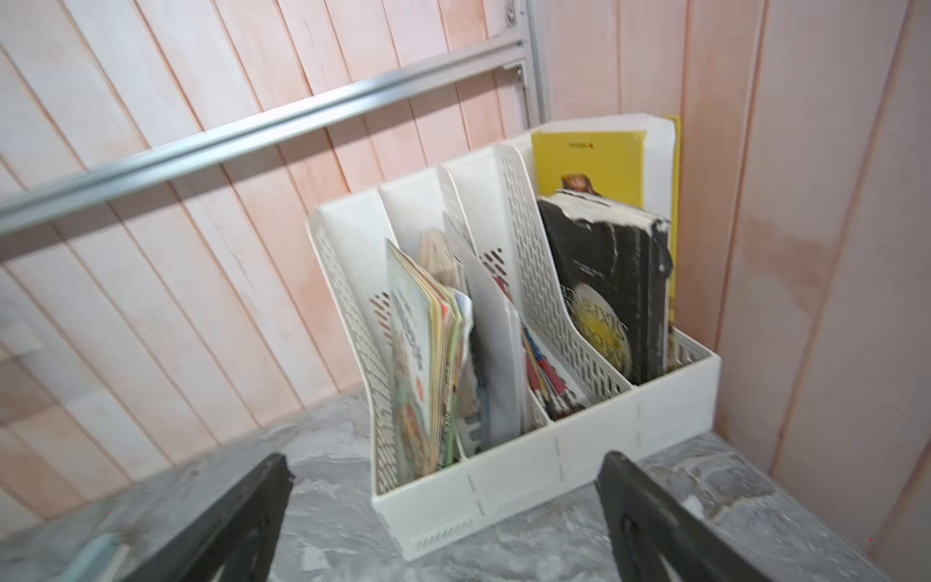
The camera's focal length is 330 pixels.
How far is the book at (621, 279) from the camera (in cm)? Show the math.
Real size ≈ 15.8 cm
Edge pixels: (599, 197), (649, 379)
Size in the image = √((649 − 599)² + (379 − 197)²) = 189 px
Distance from the camera = focal length × real size ÷ size in the image = 330 × 15.8 ÷ 189 = 27.6 cm
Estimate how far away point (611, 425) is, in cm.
28.4
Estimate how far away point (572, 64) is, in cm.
37.1
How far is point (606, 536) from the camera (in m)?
0.28
